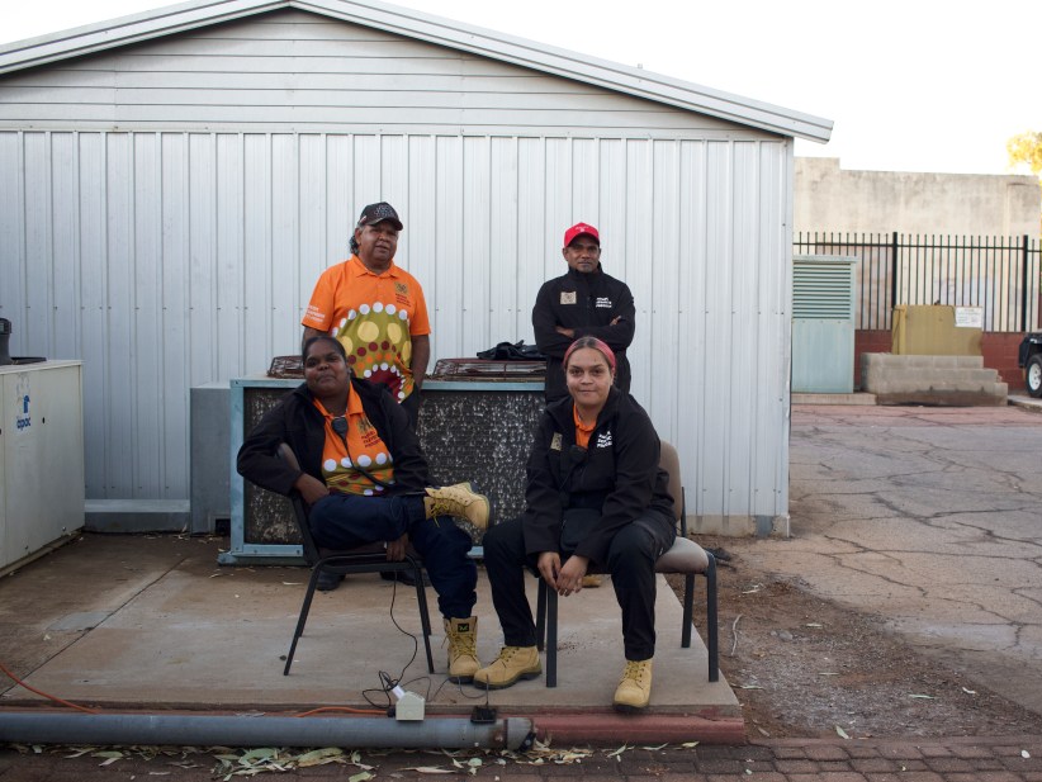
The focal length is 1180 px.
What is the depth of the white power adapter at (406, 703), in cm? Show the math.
Opposite edges: (399, 685), (399, 721)
Physical span ≈ 13.1 cm
Span in the image = 721 − 685 = 36 px
Distance = focal length × physical span / span in the image = 1180 × 13.1 / 36 = 429.4 cm
